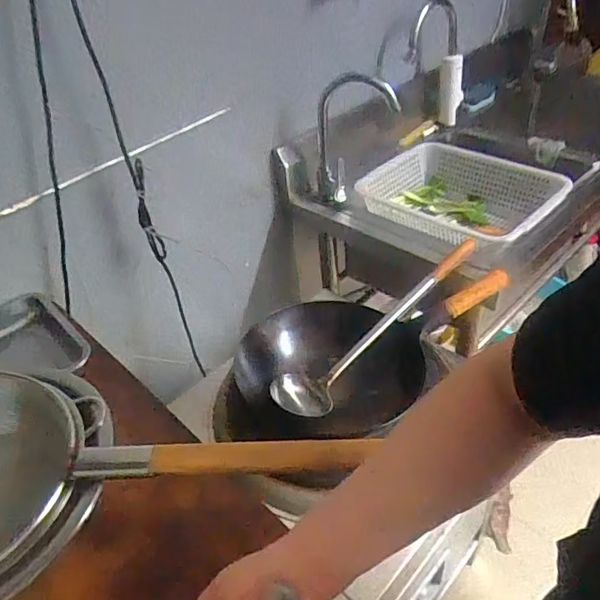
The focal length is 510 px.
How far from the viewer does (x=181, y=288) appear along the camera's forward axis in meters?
1.116

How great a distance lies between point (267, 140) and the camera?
3.816 feet

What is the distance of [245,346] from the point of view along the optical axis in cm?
87.0

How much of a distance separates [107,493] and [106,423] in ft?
0.275

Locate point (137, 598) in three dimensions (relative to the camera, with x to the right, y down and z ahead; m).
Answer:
(-0.173, 0.317, 0.544)

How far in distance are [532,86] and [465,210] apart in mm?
594

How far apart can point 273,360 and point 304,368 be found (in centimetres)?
5.6

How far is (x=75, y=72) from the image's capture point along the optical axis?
81.1 centimetres

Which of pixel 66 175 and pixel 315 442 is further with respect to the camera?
pixel 66 175

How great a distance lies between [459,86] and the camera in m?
1.369

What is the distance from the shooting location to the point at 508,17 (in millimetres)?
1496

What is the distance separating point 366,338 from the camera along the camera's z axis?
902 mm

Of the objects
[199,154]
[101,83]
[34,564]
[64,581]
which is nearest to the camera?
[34,564]

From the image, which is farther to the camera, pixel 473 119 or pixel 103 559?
pixel 473 119

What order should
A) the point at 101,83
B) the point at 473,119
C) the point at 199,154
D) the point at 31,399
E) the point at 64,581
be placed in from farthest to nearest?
the point at 473,119 → the point at 199,154 → the point at 101,83 → the point at 31,399 → the point at 64,581

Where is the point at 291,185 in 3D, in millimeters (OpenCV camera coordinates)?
(-19, -262, 1168)

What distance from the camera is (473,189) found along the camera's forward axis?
124.2 cm

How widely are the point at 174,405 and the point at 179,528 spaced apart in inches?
13.92

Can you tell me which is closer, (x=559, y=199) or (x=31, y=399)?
(x=31, y=399)

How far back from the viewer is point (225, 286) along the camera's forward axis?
1.170 meters

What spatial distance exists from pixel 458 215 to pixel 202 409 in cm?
75.3

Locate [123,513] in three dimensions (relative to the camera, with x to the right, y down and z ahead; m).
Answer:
(-0.208, 0.250, 0.601)

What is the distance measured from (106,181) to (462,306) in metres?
0.662
